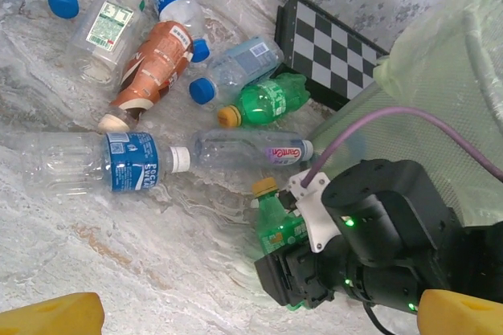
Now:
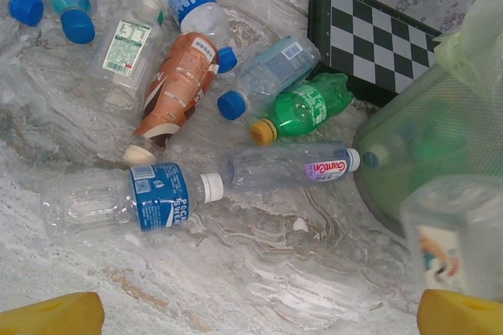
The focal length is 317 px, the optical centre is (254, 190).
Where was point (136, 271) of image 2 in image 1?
[104, 229]
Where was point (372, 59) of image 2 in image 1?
[329, 67]
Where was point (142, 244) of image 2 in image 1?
[111, 206]
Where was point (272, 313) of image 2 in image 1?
[227, 278]
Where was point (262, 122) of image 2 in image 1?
[228, 108]
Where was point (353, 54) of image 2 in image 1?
[312, 60]
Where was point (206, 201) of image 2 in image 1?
[174, 171]
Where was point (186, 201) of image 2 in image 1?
[156, 166]
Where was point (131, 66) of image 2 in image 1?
[113, 42]
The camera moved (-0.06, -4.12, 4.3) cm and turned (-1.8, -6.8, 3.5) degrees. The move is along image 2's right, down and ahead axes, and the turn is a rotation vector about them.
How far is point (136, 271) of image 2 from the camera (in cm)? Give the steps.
Match in image 1: (104, 229)
Lens distortion: small
Without the rotation = (104, 229) rotated by (1.8, 6.8, -3.5) degrees = (150, 225)
Shift in y = 225 − 271 = -46 px
Pixels from centre = 225 − 190 = 35 px
Depth = (focal length × move down − pixels from centre × move ahead) ÷ shift = (317 × (-4.12) − 35 × 4.3) ÷ (-46) = (-1306.04 − 150.5) ÷ (-46) = -1456.54 ÷ (-46) = 31.7 cm
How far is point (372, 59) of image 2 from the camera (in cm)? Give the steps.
Match in image 1: (329, 67)
Lens distortion: small
Without the rotation = (329, 67) rotated by (1.8, 6.8, -3.5) degrees = (363, 45)
Shift in y = 45 − 59 = -14 px
Pixels from centre = 45 − 190 = -145 px
Depth = (focal length × move down − pixels from centre × move ahead) ÷ shift = (317 × (-4.12) − (-145) × 4.3) ÷ (-14) = (-1306.04 − (-623.5)) ÷ (-14) = -682.54 ÷ (-14) = 48.8 cm
